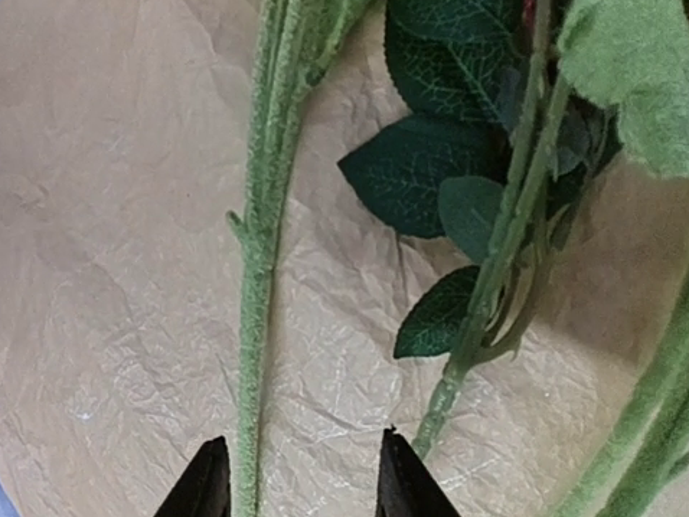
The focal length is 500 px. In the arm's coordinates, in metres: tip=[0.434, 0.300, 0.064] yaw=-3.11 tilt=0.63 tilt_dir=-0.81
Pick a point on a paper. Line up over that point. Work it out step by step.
Paper: at (100, 100)
Going straight down, the gripper lands at: (374, 388)
Error right in the image ≈ -0.108 m
Error up in the image ≈ 0.096 m
Image right, in the arm's axes = (cos(yaw), sin(yaw)) = (cos(-3.11), sin(-3.11)) = (-1.000, -0.032)
Image up, in the arm's axes = (-sin(yaw), cos(yaw)) = (0.032, -1.000)
Move = error right × image right + error up × image up = -0.108 × (-1.000, -0.032) + 0.096 × (0.032, -1.000) = (0.111, -0.093) m
New position = tip + move = (0.434, 0.300) + (0.111, -0.093) = (0.545, 0.207) m
Distance to move = √(0.111² + (-0.093)²) = 0.145 m
Already lined up (within 0.02 m)? 0.145 ≥ 0.02, so no
